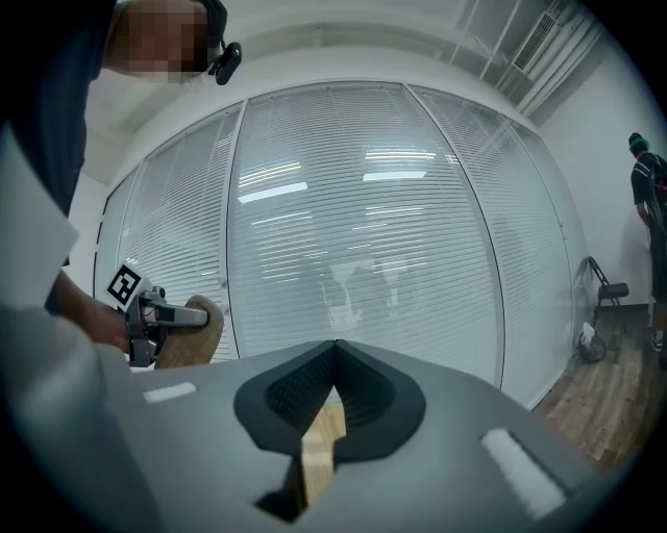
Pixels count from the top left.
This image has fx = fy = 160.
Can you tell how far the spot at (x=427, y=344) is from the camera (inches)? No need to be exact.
19 inches
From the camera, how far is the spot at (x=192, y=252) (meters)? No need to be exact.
0.56 meters
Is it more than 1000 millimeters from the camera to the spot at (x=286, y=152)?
no
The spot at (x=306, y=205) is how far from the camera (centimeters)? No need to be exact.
57 centimeters
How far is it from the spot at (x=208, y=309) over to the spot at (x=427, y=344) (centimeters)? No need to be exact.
64 centimeters
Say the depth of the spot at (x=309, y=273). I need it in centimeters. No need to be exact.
54 centimeters
